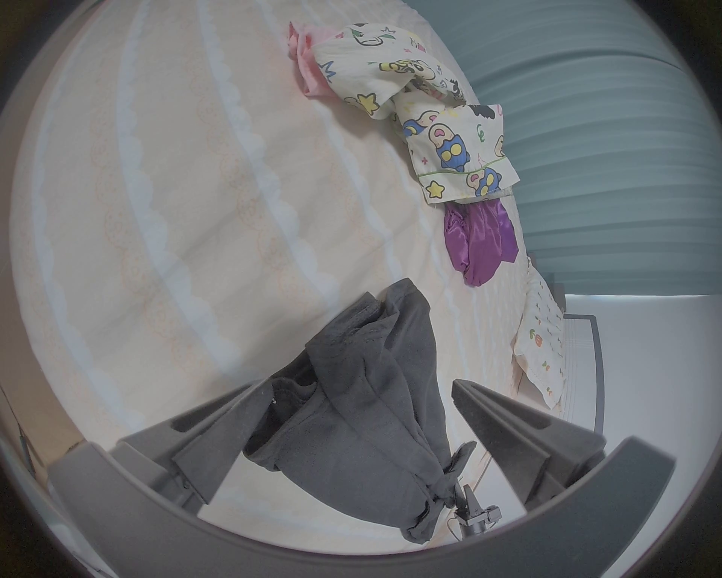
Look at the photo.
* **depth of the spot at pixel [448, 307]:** 10.2 inches
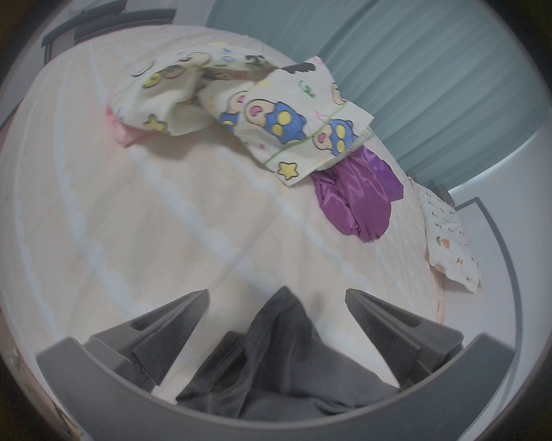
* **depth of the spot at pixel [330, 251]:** 6.6 inches
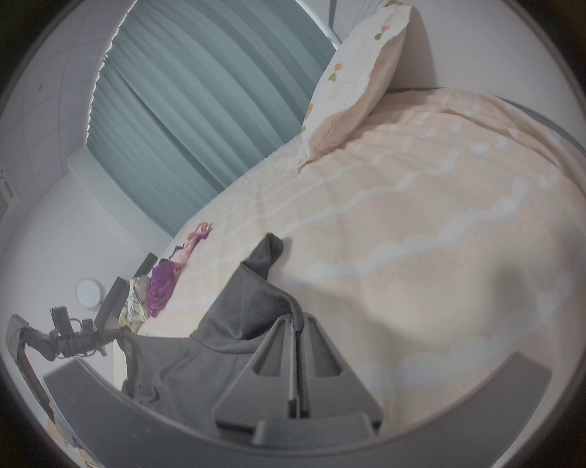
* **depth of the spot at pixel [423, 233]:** 3.7 inches
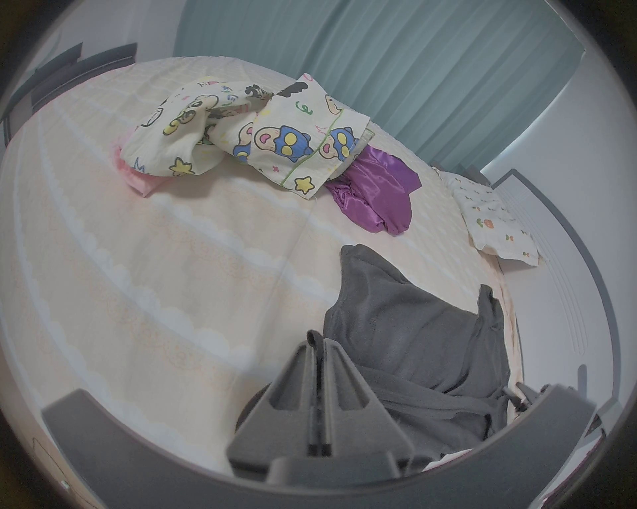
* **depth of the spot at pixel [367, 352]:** 5.2 inches
